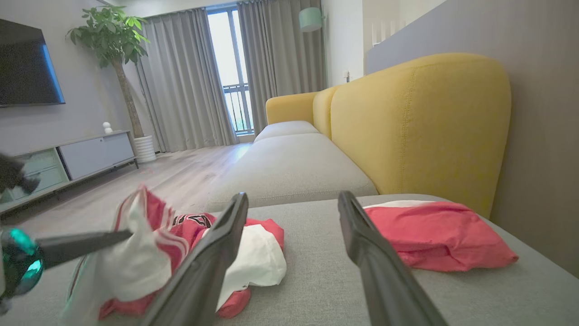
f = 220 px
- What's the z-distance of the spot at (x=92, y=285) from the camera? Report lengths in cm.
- ~21.9 cm
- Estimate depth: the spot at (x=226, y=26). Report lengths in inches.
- ~133.0 in
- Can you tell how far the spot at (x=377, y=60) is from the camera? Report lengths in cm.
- ~144.3 cm
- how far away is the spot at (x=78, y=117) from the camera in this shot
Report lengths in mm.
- ~2401 mm
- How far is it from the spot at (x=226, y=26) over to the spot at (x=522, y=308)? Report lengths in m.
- ~4.216 m
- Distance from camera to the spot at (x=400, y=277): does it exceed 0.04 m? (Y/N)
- Y
